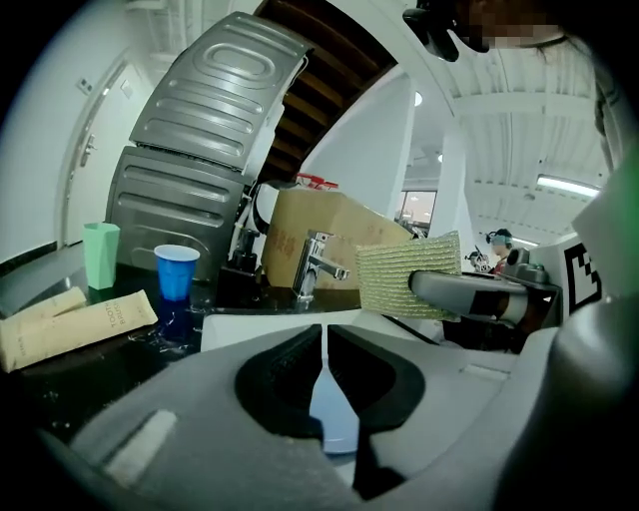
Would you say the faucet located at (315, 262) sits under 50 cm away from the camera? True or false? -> true
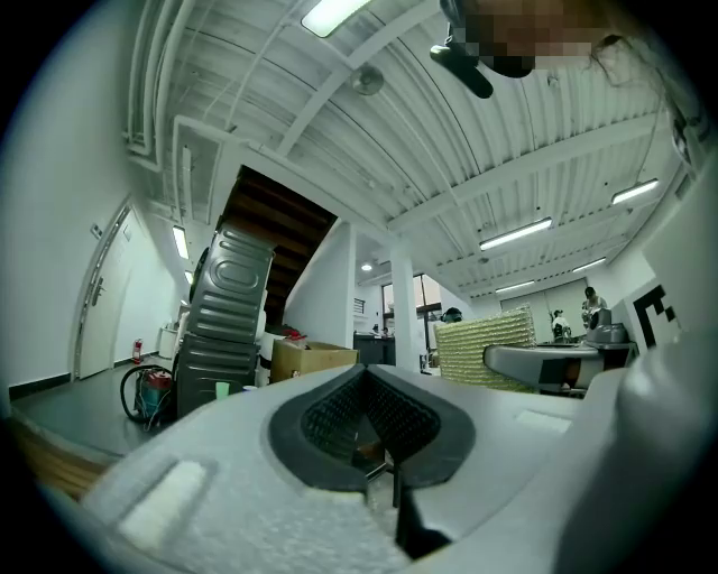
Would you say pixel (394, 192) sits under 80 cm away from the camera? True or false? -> false
